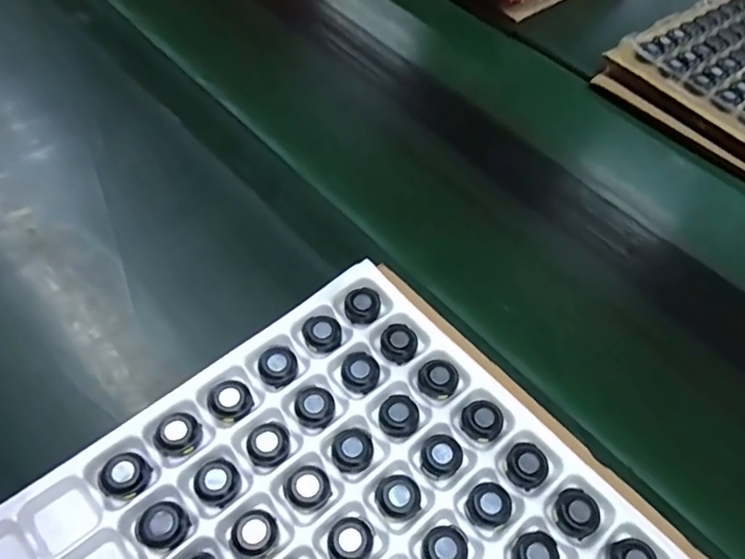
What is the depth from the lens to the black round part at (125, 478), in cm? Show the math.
Edges: (98, 475), (151, 475)
Real span parallel to the image plane ~ 3.5 cm
Apparent span = 151 - 98 = 53 px
Focal length ~ 560 px
Depth = focal length * real span / apparent span = 560 * 3.5 / 53 = 37.0 cm
